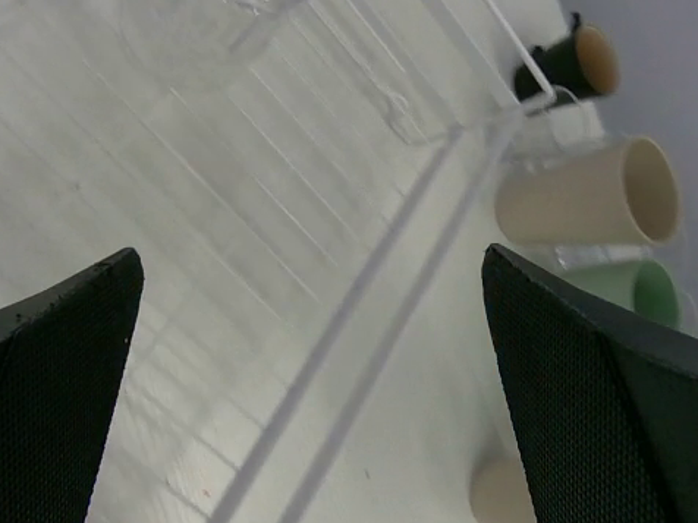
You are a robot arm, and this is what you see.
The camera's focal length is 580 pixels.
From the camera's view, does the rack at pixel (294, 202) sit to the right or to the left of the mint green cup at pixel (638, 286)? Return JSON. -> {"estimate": "left"}
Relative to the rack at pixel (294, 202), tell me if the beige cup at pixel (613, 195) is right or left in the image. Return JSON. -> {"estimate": "right"}
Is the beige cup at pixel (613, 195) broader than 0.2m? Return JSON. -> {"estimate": false}
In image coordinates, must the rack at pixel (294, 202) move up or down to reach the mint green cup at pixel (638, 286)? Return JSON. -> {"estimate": "down"}
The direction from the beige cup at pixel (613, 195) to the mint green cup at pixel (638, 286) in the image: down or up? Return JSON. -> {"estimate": "down"}
